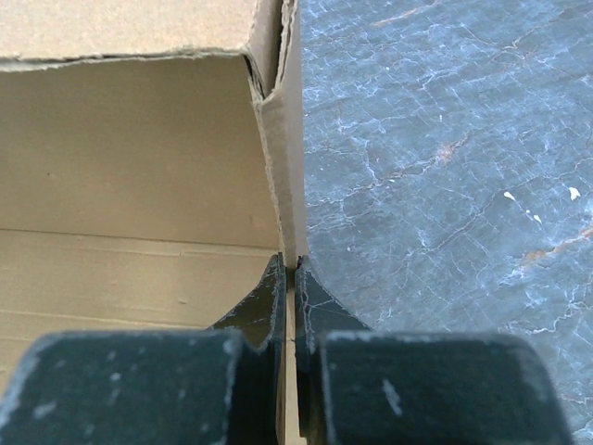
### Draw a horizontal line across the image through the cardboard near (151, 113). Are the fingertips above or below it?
Below

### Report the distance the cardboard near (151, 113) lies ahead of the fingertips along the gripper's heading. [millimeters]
About 51 mm

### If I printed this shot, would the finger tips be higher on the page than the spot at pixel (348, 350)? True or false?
True

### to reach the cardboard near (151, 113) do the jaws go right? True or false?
False

